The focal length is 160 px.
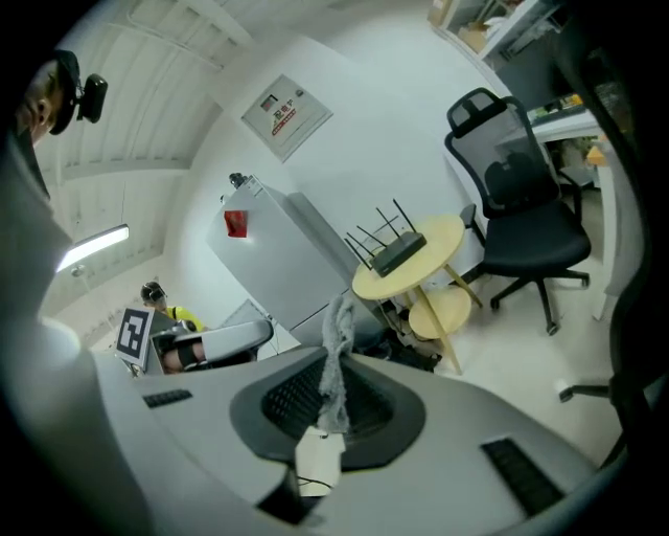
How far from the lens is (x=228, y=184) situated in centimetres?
118.8

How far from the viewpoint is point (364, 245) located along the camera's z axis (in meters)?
1.11

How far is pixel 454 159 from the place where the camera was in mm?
791

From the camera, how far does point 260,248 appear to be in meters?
0.85

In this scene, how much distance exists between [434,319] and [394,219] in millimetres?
664

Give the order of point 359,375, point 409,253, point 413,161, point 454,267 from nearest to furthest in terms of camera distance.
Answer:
point 359,375 < point 409,253 < point 413,161 < point 454,267

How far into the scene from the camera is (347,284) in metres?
0.93

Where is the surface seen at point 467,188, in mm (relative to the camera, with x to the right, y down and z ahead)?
(918, -527, 834)

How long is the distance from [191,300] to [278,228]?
2269mm

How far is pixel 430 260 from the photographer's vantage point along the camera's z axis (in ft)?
1.62

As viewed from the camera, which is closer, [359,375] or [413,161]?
[359,375]

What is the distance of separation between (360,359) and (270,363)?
56 mm

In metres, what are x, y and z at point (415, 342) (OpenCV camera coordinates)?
(0.588, 0.560, 1.008)

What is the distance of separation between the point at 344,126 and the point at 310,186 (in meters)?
0.48

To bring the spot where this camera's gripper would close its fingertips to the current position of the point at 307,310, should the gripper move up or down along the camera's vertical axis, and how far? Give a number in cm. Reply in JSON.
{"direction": "down", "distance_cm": 22.3}

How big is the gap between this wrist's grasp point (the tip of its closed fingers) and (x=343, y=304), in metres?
0.04

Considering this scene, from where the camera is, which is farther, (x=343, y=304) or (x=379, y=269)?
(x=379, y=269)

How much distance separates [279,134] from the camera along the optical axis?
0.93 metres

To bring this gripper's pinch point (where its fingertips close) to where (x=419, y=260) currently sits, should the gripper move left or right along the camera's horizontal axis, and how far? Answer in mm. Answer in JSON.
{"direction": "right", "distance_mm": 323}

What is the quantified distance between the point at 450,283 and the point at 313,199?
1.15 m

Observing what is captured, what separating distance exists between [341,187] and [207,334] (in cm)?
107.4

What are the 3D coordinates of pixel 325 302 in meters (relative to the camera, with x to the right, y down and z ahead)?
(-0.052, 0.217, 0.927)

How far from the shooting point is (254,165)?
3.526ft

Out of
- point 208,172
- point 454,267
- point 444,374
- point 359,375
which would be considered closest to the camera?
point 359,375

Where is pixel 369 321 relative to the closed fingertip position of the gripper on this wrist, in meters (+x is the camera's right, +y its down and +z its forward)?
(0.229, 0.303, 0.850)

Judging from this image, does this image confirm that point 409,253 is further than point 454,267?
No

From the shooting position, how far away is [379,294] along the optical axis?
0.56m
